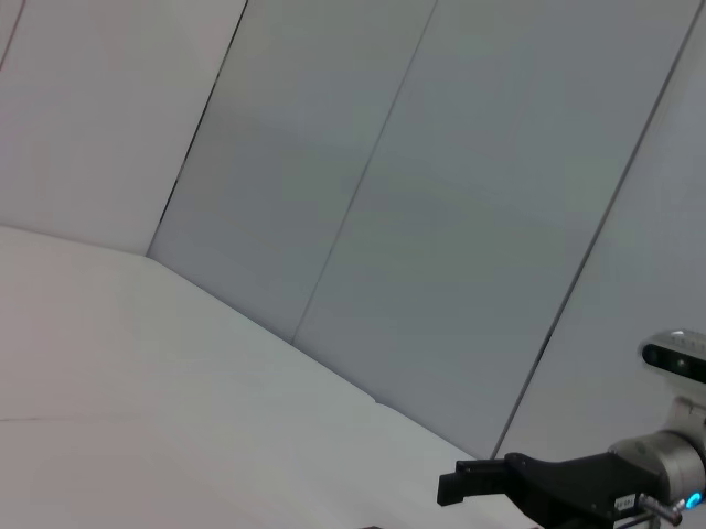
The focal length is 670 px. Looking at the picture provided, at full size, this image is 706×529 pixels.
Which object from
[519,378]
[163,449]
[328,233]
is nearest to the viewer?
[163,449]

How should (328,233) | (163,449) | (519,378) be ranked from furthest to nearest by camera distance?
1. (328,233)
2. (519,378)
3. (163,449)

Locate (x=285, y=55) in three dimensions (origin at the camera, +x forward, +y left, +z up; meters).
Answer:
(1.195, 0.107, 0.378)

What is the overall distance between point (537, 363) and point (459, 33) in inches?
19.87

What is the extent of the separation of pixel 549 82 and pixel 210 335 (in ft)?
1.960

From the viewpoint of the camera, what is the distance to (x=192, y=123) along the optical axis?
4.141 feet

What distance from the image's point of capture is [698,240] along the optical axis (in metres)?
0.823

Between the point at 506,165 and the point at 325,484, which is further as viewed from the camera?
the point at 506,165

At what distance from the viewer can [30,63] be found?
100.3cm

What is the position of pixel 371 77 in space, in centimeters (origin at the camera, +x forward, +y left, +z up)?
(109.7, -4.1, 31.2)

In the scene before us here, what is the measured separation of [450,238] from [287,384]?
1.046 feet

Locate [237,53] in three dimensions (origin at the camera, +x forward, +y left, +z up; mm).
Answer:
(1250, 200, 399)

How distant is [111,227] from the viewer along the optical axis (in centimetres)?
122.0

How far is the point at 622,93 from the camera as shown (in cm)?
88.9

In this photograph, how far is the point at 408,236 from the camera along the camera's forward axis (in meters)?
1.026

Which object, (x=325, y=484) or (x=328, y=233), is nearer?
(x=325, y=484)

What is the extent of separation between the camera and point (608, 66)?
902 millimetres

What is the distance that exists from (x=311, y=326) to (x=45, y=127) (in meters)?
0.521

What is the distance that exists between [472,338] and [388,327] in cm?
13.6

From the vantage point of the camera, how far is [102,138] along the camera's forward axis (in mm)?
1135

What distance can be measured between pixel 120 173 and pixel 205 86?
0.227 meters

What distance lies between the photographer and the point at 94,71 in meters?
1.081
